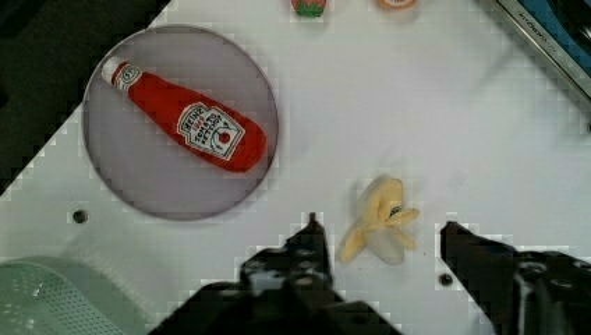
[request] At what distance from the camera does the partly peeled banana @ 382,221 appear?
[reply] Roughly 55.3cm from the viewpoint.
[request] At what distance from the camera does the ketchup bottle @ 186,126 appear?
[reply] Roughly 49.8cm from the viewpoint.
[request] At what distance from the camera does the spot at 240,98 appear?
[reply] Roughly 55.7cm from the viewpoint.
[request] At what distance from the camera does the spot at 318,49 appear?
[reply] Roughly 58.0cm from the viewpoint.
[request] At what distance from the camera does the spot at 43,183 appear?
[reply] Roughly 56.0cm from the viewpoint.
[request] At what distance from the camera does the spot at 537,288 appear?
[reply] Roughly 11.6cm from the viewpoint.
